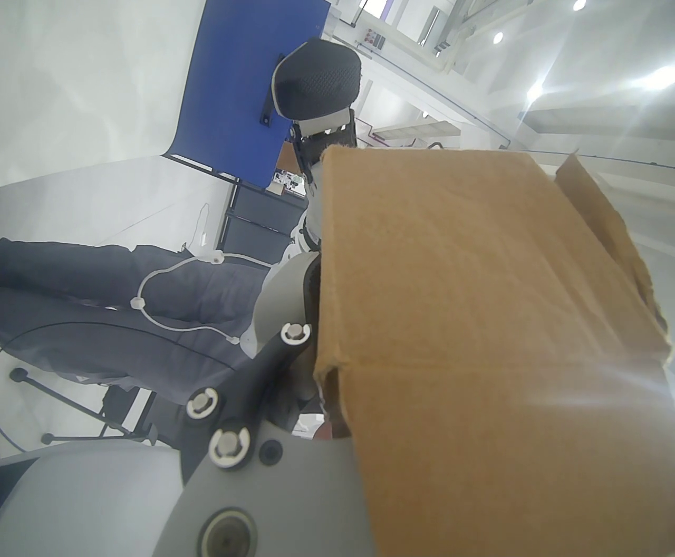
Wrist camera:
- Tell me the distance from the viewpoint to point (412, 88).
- I'd estimate 191.3 in.
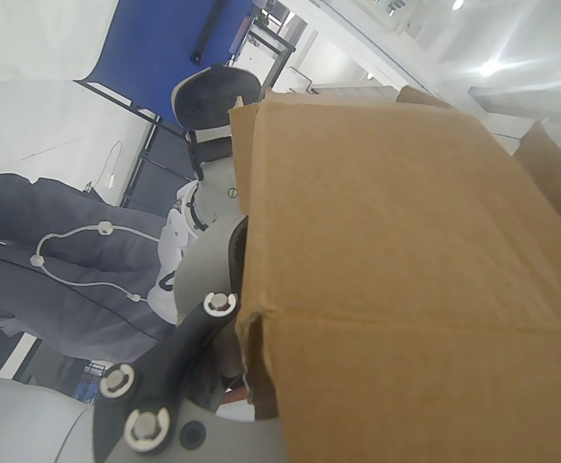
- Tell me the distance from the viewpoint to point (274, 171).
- I'd estimate 3.3 in.
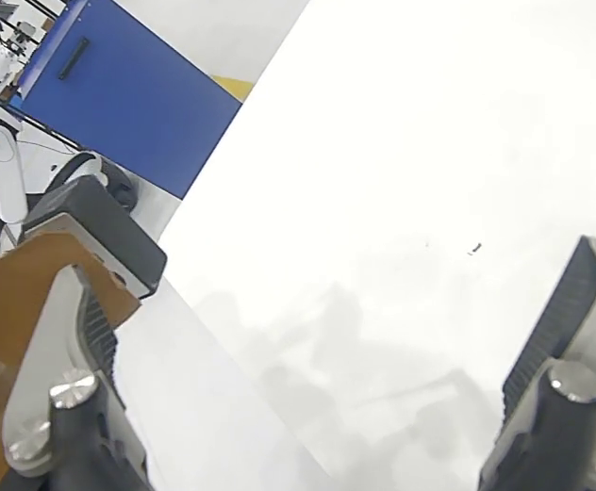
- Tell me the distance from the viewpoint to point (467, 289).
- I'd estimate 13.3 in.
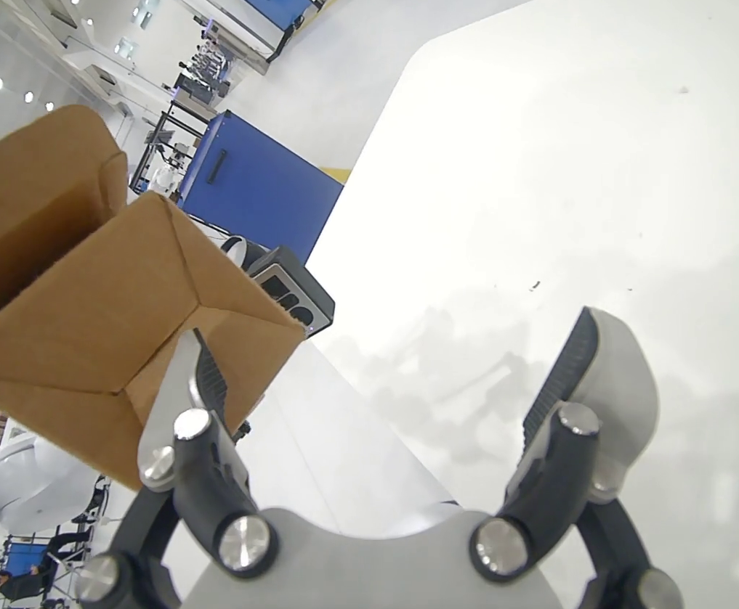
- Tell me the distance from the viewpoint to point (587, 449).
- I'd estimate 2.6 in.
